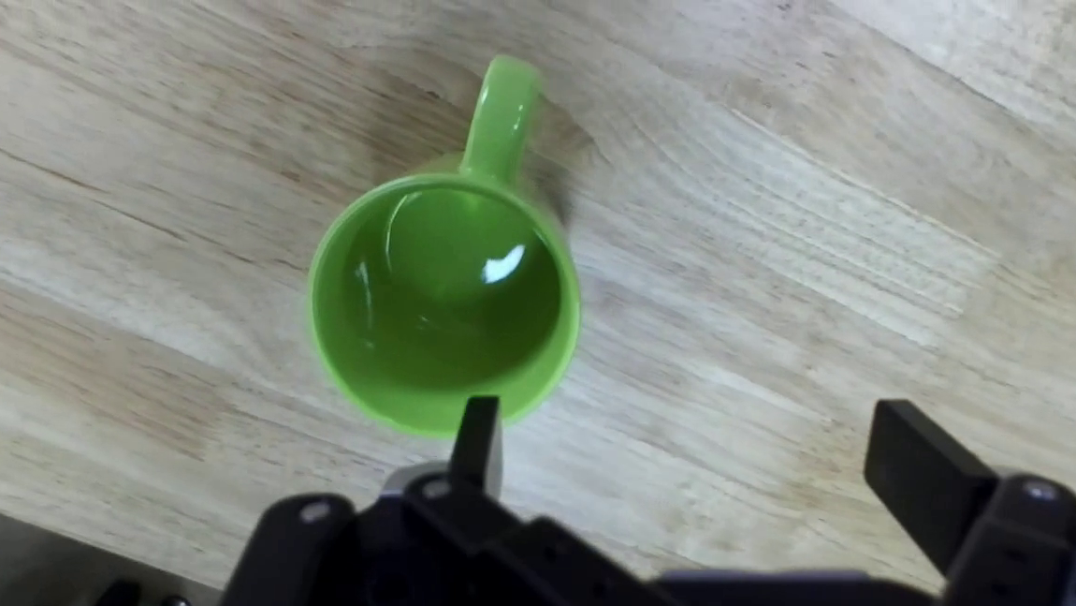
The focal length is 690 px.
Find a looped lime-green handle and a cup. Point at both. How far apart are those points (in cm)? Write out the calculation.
Looped lime-green handle: pixel (508, 96), depth: about 21.3 cm
Cup: pixel (446, 301), depth: about 30.6 cm
Offset in the image plane: about 6.7 cm
Depth offset = 30.6 - 21.3 = 9.3 cm
Total distance = sqrt(offset in the image plane^2 + depth offset^2) = sqrt(6.7^2 + 9.3^2) = 11.5 cm
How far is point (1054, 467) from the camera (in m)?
0.35
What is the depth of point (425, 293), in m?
0.30
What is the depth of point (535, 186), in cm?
29.4
